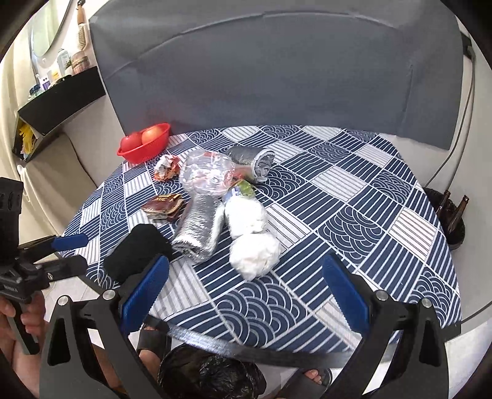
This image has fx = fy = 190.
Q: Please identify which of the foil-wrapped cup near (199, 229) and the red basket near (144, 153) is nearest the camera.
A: the foil-wrapped cup
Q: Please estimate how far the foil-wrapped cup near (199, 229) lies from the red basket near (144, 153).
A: 372 mm
